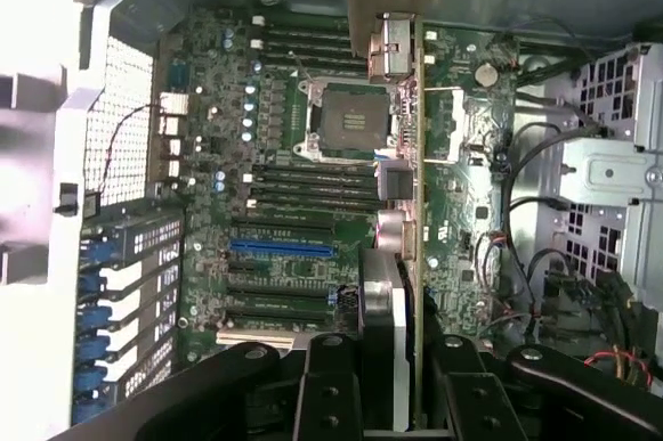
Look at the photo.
Q1. The green motherboard seen at (288, 132) — depth?
A1. About 39.4 cm

Q2. How far should the jaws open to grab the processor chip?
A2. About 5.9 cm

Q3. Can you tell how far the processor chip is from the camera?
A3. About 39.4 cm

Q4. Tell me how far it is between the processor chip seen at (354, 124) and the green motherboard seen at (288, 132).
A4. About 5.8 cm

